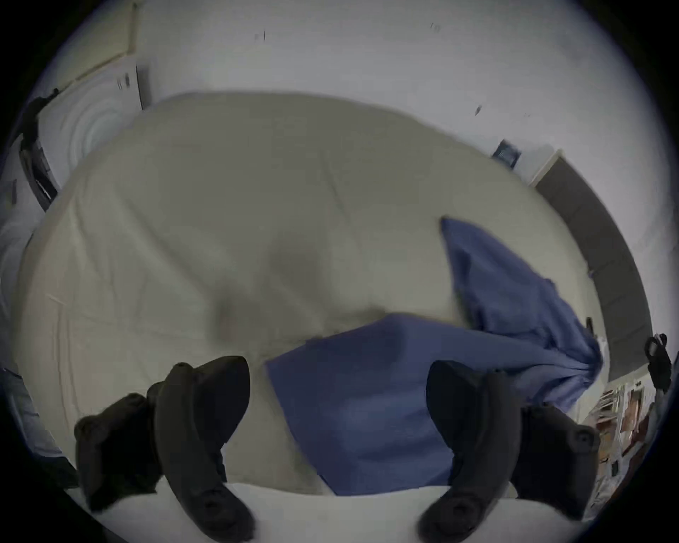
Need depth of the spot at (x=314, y=231) from the camera. (Unit: cm) Digits only.

19

If I'm looking through this camera, how far away is the spot at (x=317, y=426), in cm? Digits only.

11

In this photo, does the spot at (x=227, y=132) lie less than 60 cm from the point the shot was taken from? True or false?

True.

Depth of the spot at (x=364, y=138) from the viewer, in cm? Digits only.

33

